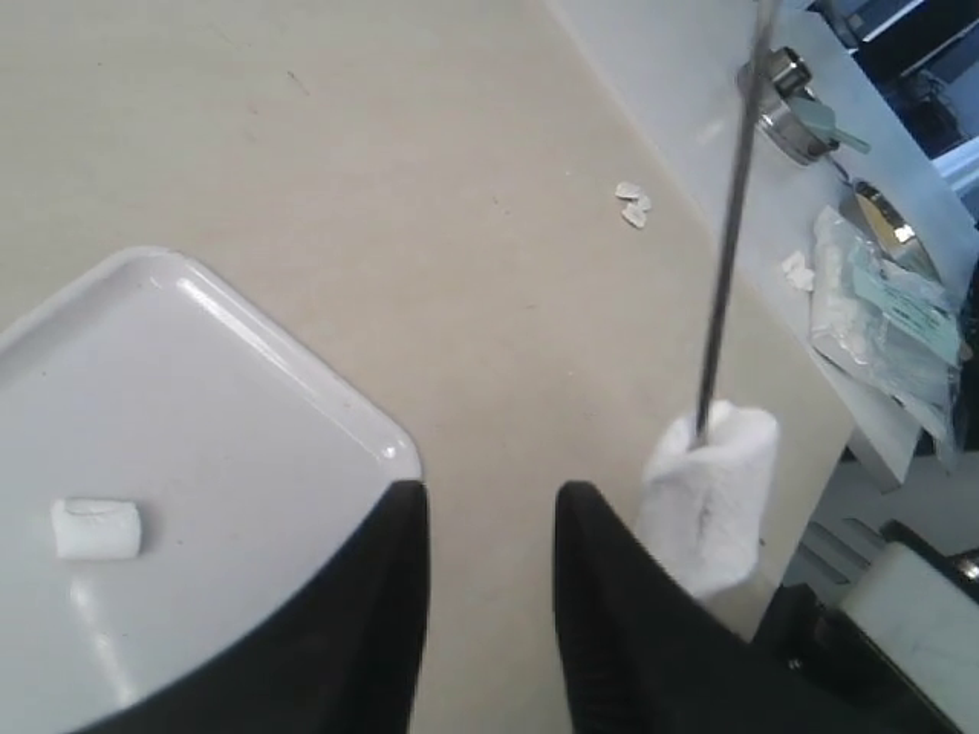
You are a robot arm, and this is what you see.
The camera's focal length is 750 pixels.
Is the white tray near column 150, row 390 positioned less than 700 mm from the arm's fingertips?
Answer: Yes
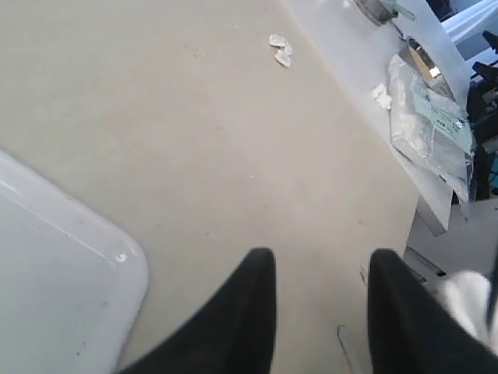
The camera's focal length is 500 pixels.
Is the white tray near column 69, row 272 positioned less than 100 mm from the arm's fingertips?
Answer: No
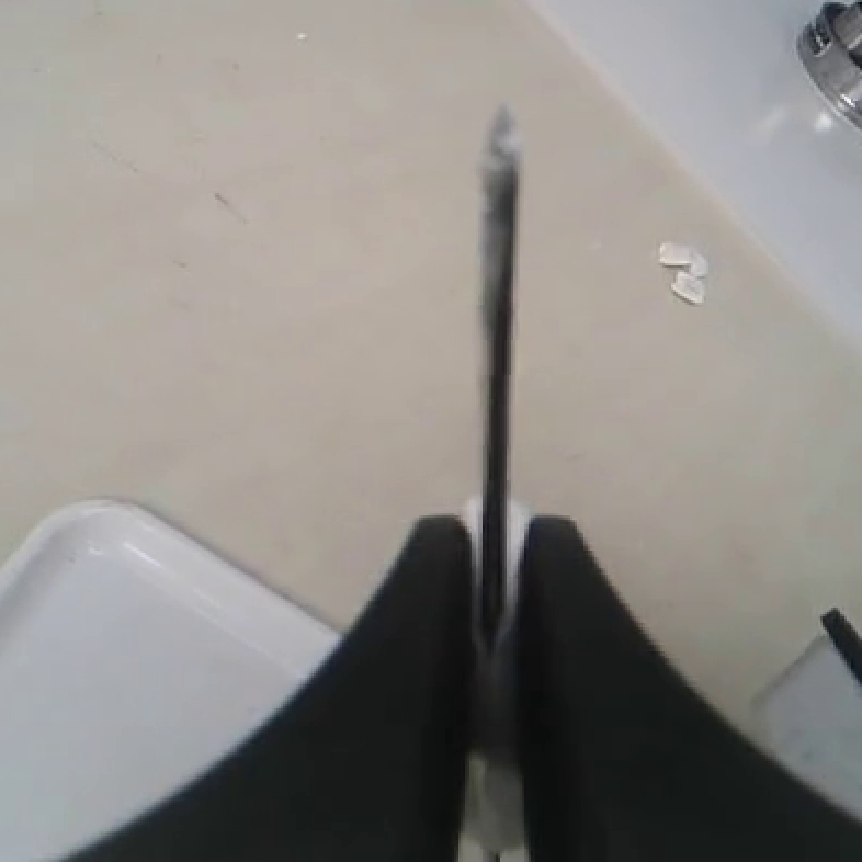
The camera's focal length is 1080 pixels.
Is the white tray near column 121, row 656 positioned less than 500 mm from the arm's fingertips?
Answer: Yes
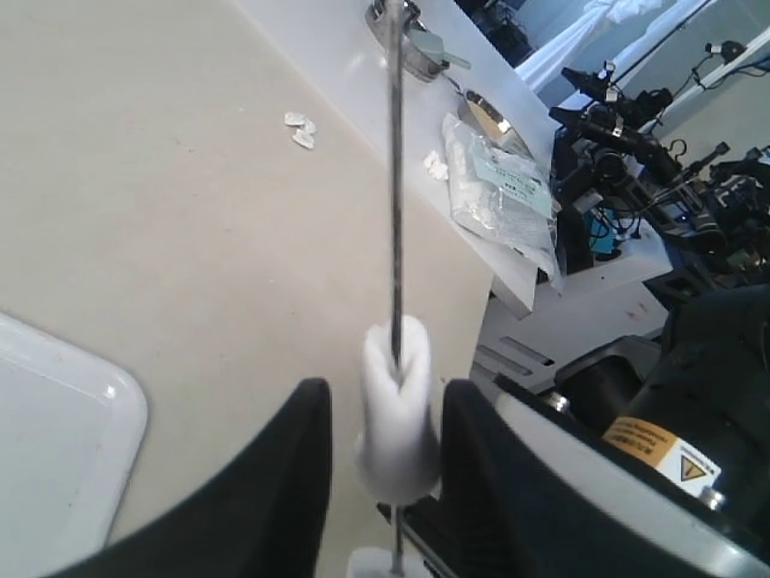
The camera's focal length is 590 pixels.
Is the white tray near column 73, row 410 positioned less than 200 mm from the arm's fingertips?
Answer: No
